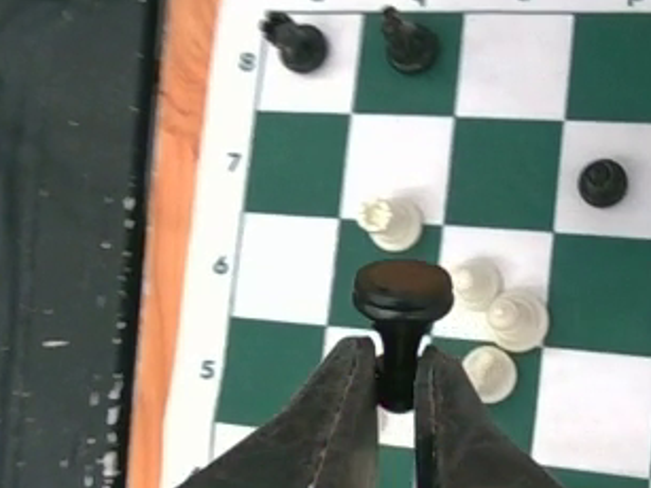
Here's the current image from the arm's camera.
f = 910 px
dist point (639, 359) to point (556, 412)? I need it in millimetres. -> 31
Point (639, 359) nearer to the lens than point (456, 370)? Yes or no? -> No.
Verify: point (124, 217) has smaller depth from the camera than point (414, 370). Yes or no? -> No.
which one closer to camera, point (90, 342) or point (556, 412)? -> point (556, 412)
How far away does point (467, 68) sit from the point where this was shot? I need it in millimetres. -> 306
